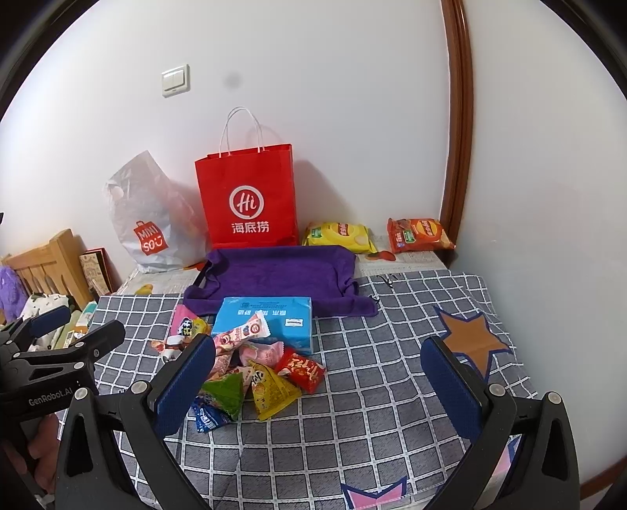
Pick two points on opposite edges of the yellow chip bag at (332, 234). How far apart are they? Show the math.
Real size ≈ 17.3 cm
Edge pixels: (305, 231), (370, 240)
Apparent size = √((370 − 305)² + (240 − 231)²) = 66 px
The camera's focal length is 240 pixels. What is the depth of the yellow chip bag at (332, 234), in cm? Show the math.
Depth = focal length × real size ÷ apparent size = 240 × 17.3 ÷ 66 = 62.9 cm
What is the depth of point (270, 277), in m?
0.541
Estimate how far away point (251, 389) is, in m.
0.315
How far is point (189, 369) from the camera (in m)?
0.080
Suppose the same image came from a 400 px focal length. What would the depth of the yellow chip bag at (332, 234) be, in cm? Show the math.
Depth = focal length × real size ÷ apparent size = 400 × 17.3 ÷ 66 = 104.8 cm
